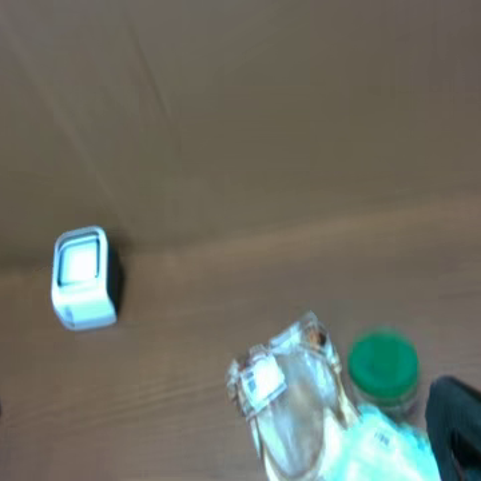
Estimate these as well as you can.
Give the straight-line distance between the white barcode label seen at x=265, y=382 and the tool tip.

42.0 centimetres

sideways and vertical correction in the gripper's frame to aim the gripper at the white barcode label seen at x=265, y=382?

right: 4.8 centimetres and down: 28.1 centimetres

